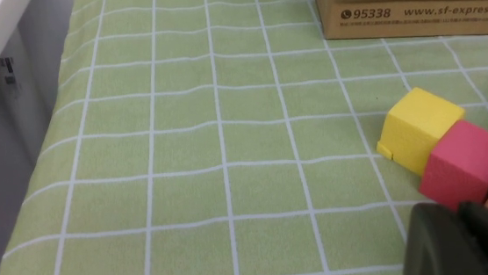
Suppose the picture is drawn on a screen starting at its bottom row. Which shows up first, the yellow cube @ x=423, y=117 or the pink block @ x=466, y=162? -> the pink block
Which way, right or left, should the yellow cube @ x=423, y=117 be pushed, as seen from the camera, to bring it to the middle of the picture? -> left
